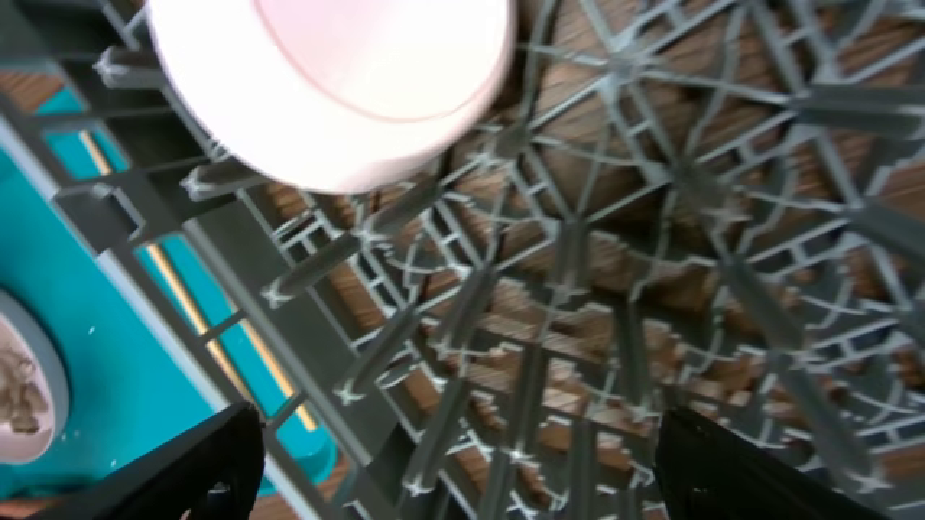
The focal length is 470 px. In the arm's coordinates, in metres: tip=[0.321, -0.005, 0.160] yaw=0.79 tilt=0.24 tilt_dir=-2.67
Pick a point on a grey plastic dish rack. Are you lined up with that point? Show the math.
Grey plastic dish rack: at (772, 252)
Going straight down, the gripper lands at: (532, 223)
Gap right in the image ≈ 0.107 m
Gap up in the image ≈ -0.003 m
Image right, in the arm's axes = (cos(yaw), sin(yaw)) = (cos(0.79), sin(0.79)) = (0.704, 0.710)
Image up, in the arm's axes = (-sin(yaw), cos(yaw)) = (-0.710, 0.704)
Move = gap right × image right + gap up × image up = 0.107 × (0.704, 0.710) + (-0.003) × (-0.710, 0.704) = (0.077, 0.074) m
Goal = tip + move = (0.321, -0.005) + (0.077, 0.074) = (0.398, 0.069) m
Length of the move = √(0.077² + 0.074²) = 0.107 m
Lined up (within 0.02 m)? 0.107 ≥ 0.02, so no
